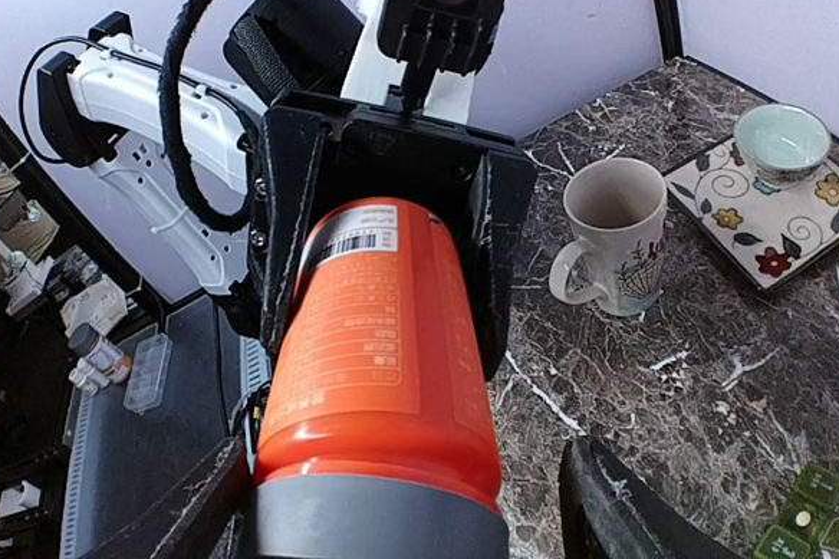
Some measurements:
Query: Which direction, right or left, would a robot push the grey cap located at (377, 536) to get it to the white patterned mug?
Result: Right
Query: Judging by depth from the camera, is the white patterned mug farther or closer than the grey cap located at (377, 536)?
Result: Farther
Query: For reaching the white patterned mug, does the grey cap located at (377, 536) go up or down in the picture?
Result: Up
